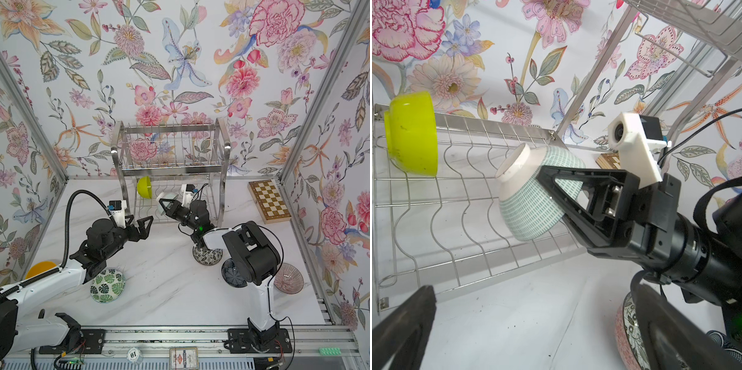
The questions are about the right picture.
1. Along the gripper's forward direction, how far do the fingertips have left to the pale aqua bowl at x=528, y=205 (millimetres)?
103 millimetres
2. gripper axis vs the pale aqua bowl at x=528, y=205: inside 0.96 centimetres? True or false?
false
